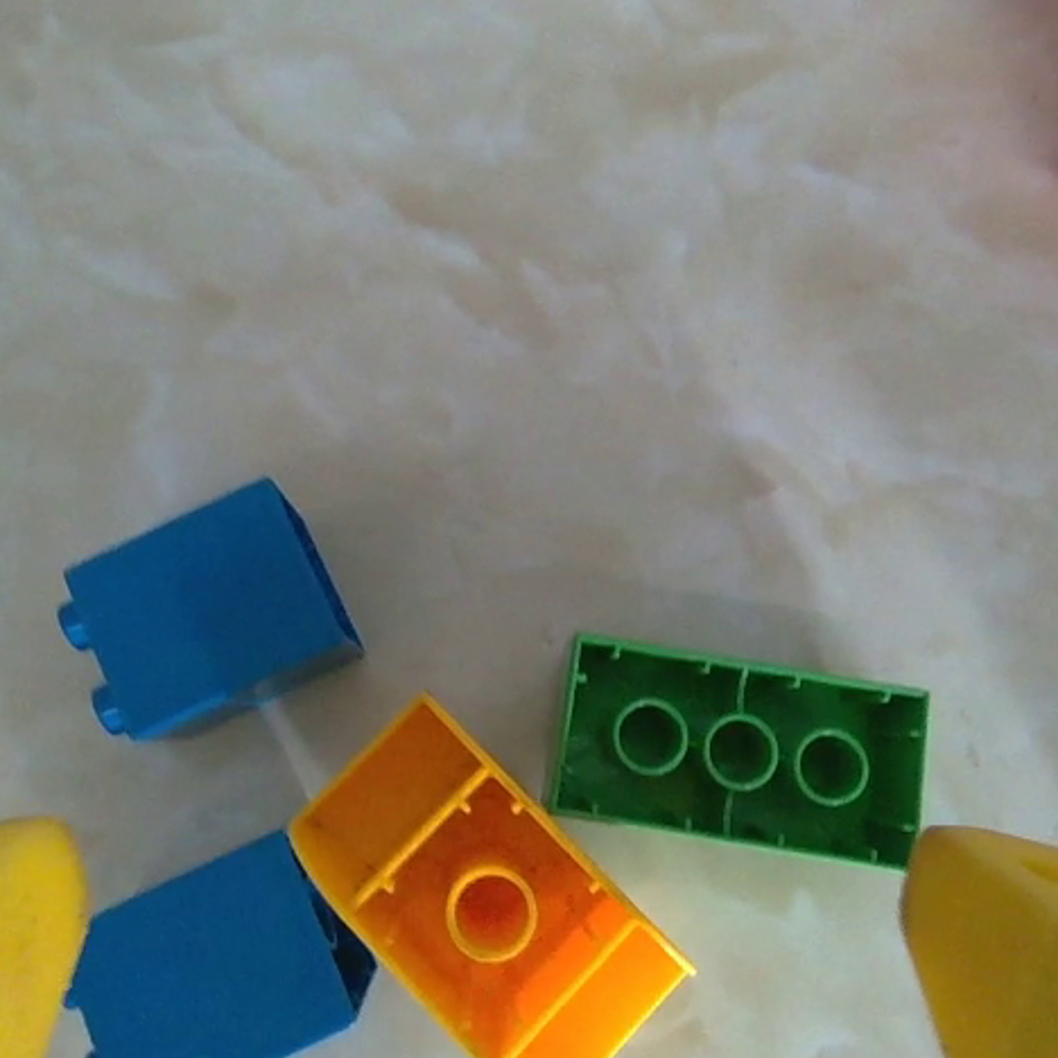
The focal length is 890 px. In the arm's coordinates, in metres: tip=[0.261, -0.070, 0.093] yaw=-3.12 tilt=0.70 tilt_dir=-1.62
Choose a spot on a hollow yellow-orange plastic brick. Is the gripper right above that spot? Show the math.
Hollow yellow-orange plastic brick: at (444, 864)
Where the gripper would land: (476, 835)
Gap right in the picture: about -0.004 m
Gap up in the picture: about -0.004 m
Picture right, in the arm's axes = (cos(yaw), sin(yaw)) = (cos(-3.12), sin(-3.12)) = (-1.000, -0.022)
Picture up, in the arm's axes = (-sin(yaw), cos(yaw)) = (0.022, -1.000)
Move = gap right * picture right + gap up * picture up = -0.004 * (-1.000, -0.022) + (-0.004) * (0.022, -1.000) = (0.004, 0.004) m
Target = tip + move = (0.261, -0.070) + (0.004, 0.004) = (0.265, -0.066) m
Distance to move = sqrt(0.004^2 + 0.004^2) = 0.006 m
Lined up (within 0.02 m)? 0.006 < 0.02, so yes
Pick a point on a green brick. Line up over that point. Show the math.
Green brick: at (744, 751)
Where the gripper would land: (476, 835)
Gap right in the picture: about 0.049 m
Gap up in the picture: about 0.013 m
Picture right, in the arm's axes = (cos(yaw), sin(yaw)) = (cos(-3.12), sin(-3.12)) = (-1.000, -0.022)
Picture up, in the arm's axes = (-sin(yaw), cos(yaw)) = (0.022, -1.000)
Move = gap right * picture right + gap up * picture up = 0.049 * (-1.000, -0.022) + 0.013 * (0.022, -1.000) = (-0.049, -0.014) m
Target = tip + move = (0.261, -0.070) + (-0.049, -0.014) = (0.212, -0.084) m
Distance to move = sqrt((-0.049)^2 + (-0.014)^2) = 0.051 m
Lined up to begin with (within 0.02 m)? 0.051 >= 0.02, so no
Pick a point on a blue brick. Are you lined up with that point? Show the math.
Blue brick: at (202, 616)
Where the gripper would land: (476, 835)
Gap right in the picture: about -0.045 m
Gap up in the picture: about 0.034 m
Picture right, in the arm's axes = (cos(yaw), sin(yaw)) = (cos(-3.12), sin(-3.12)) = (-1.000, -0.022)
Picture up, in the arm's axes = (-sin(yaw), cos(yaw)) = (0.022, -1.000)
Move = gap right * picture right + gap up * picture up = -0.045 * (-1.000, -0.022) + 0.034 * (0.022, -1.000) = (0.046, -0.033) m
Target = tip + move = (0.261, -0.070) + (0.046, -0.033) = (0.307, -0.103) m
Distance to move = sqrt(0.046^2 + (-0.033)^2) = 0.057 m
Lined up (within 0.02 m)? 0.057 >= 0.02, so no
